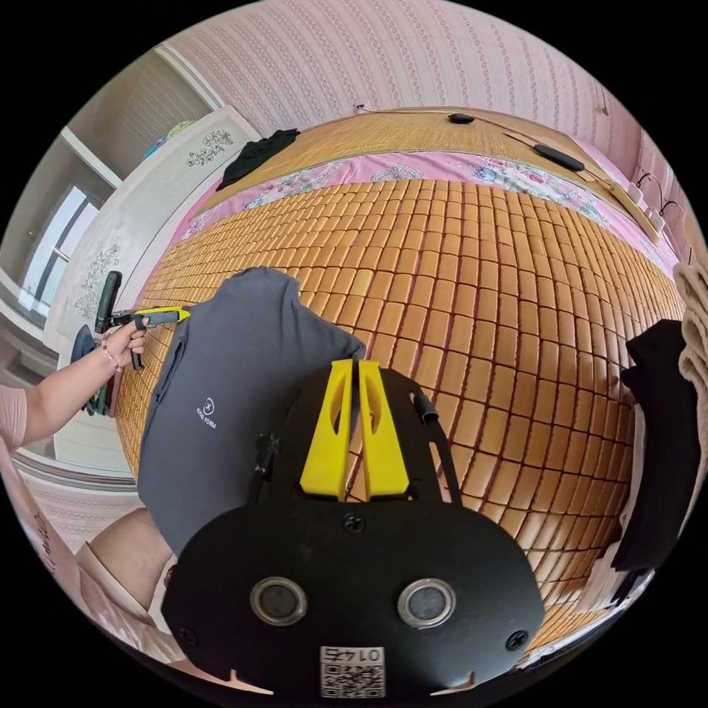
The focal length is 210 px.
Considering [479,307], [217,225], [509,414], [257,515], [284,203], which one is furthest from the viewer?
[217,225]

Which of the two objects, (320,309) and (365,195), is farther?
(365,195)

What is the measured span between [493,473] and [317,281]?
26.6 cm

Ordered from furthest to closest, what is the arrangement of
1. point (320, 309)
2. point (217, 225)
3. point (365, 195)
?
point (217, 225) > point (365, 195) > point (320, 309)

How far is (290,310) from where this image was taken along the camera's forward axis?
229 mm

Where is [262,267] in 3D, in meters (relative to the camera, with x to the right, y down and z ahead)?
(-0.143, -0.144, 0.282)

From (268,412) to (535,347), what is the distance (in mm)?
268

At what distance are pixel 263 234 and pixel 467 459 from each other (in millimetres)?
461

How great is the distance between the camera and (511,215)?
18.5cm

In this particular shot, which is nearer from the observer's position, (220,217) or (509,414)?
(509,414)

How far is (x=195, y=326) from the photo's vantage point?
1.023ft

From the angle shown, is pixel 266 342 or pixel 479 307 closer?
pixel 479 307

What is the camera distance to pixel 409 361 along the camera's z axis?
0.17m

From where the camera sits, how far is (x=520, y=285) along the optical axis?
16.0 centimetres

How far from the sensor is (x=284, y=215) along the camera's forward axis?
33.2 cm

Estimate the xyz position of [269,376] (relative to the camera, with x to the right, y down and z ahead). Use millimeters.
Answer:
(-95, 17, 217)

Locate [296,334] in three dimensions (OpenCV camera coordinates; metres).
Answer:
(-0.065, -0.029, 0.218)

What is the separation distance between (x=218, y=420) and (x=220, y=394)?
3.4 centimetres

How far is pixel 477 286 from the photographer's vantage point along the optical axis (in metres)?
0.17

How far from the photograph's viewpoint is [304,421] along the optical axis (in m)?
0.08

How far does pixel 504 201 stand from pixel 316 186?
0.36 meters

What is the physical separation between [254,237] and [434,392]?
429mm

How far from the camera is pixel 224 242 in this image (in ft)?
1.31
